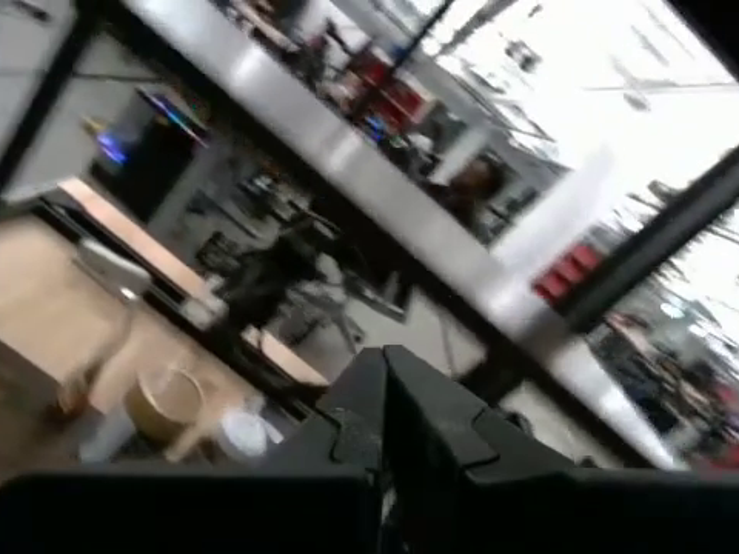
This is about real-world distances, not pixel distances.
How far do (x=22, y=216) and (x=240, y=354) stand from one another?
1.309 feet

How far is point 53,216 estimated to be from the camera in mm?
745

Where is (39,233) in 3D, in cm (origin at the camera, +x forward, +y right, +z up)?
(71.4, -49.9, 6.7)

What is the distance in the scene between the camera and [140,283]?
75.5cm

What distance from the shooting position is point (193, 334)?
2.643ft

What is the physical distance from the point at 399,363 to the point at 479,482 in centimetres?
3.9

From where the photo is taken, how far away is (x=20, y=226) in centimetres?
69.5

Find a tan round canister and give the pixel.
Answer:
[167,403]

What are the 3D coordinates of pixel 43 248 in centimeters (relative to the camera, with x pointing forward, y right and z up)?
(69.8, -48.1, 4.2)

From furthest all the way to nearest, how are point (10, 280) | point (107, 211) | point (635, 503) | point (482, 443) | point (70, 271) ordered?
point (107, 211), point (70, 271), point (10, 280), point (482, 443), point (635, 503)

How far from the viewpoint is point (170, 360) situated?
72.3cm

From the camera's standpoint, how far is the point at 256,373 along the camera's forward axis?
2.726 feet

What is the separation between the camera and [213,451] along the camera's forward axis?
653mm

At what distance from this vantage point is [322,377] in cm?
92.4

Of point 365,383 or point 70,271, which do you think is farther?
point 70,271

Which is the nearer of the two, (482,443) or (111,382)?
(482,443)

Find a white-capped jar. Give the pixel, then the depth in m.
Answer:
[247, 436], 0.686 m

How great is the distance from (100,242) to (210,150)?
5.410ft

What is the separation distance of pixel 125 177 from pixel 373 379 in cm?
271.0
